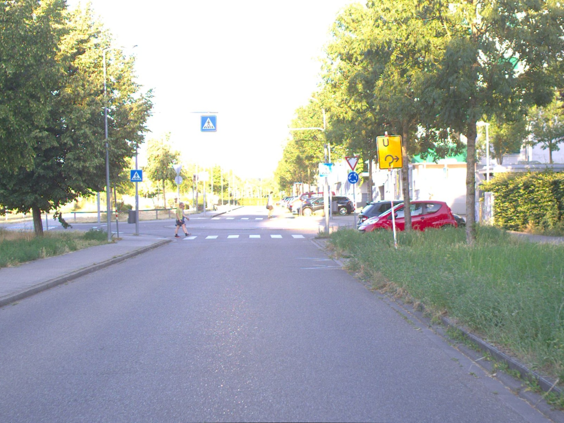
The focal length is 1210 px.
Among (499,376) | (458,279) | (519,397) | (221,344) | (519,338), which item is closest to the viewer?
(519,397)

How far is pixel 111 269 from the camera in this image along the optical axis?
28638mm

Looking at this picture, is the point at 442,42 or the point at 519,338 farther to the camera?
the point at 442,42

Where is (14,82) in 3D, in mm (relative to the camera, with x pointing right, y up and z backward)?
(-5934, 2845, -26757)

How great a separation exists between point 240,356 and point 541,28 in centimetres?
1398

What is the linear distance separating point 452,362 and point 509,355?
35.1 inches

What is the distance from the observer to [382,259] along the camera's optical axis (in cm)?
2294

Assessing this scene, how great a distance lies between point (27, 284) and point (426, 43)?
962 centimetres

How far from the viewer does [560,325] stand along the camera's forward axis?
10096 millimetres

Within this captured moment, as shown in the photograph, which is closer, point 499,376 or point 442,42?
point 499,376

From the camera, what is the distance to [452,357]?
12.0 m

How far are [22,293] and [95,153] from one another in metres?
24.6

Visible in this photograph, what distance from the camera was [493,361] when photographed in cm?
1125

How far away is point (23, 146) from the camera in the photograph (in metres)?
28.7

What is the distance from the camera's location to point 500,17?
24001mm

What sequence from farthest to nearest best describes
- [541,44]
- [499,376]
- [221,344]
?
[541,44], [221,344], [499,376]

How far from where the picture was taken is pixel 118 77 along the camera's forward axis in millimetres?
45319

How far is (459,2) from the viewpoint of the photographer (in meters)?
24.9

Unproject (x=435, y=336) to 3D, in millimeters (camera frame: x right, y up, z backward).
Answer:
(1761, -1426, -13896)

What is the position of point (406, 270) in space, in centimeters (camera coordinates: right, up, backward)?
(197, -93, -1901)

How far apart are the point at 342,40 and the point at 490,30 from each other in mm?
12614

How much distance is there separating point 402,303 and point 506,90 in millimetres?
8668

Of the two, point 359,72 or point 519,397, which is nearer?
point 519,397
